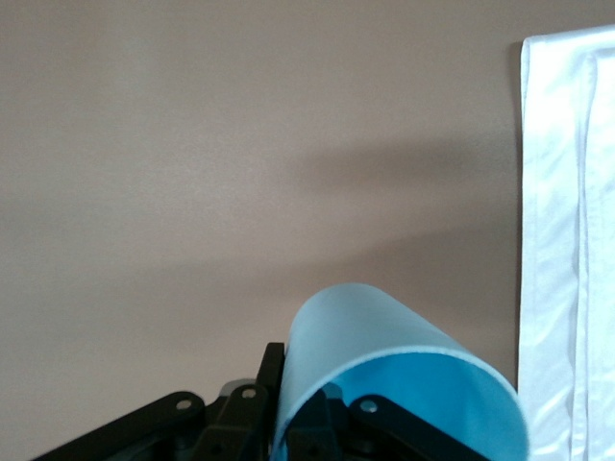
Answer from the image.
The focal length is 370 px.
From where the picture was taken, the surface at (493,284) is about 295 millimetres away.
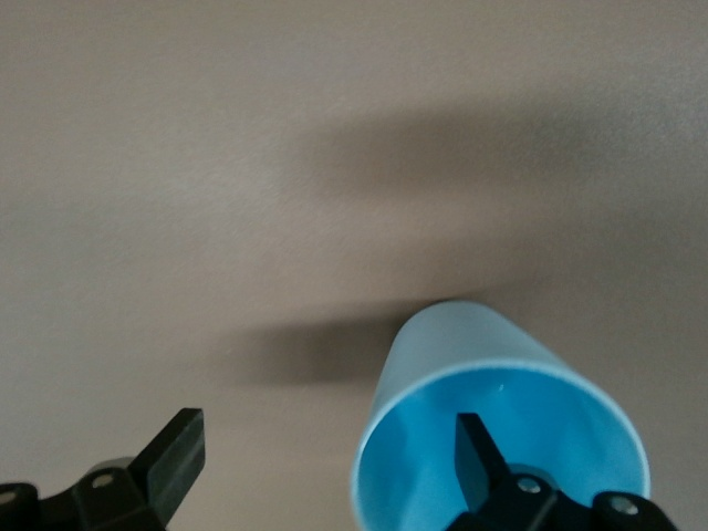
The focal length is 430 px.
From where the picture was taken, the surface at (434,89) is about 168 millimetres away.
